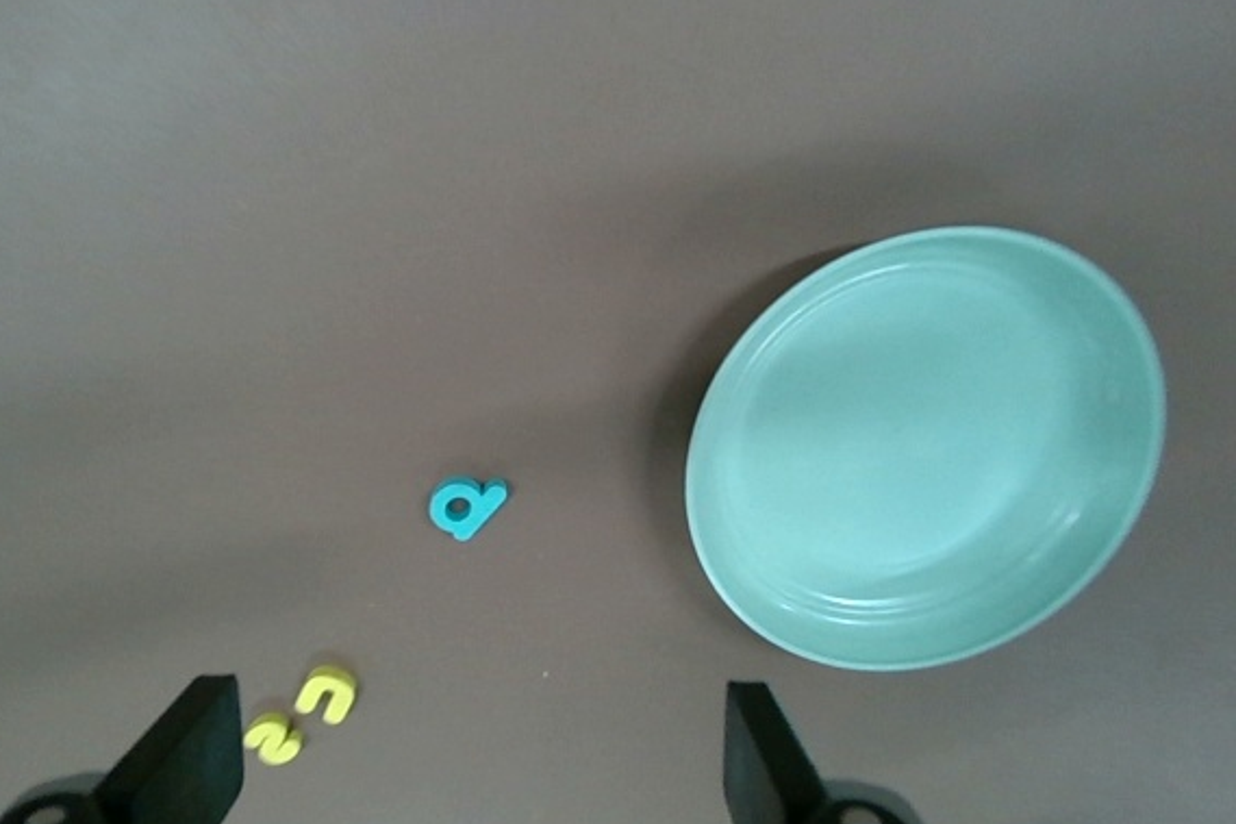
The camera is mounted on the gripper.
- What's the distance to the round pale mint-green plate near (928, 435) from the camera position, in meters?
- Its depth is about 0.364 m.
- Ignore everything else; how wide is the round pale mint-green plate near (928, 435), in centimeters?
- 19.7 cm, roughly.
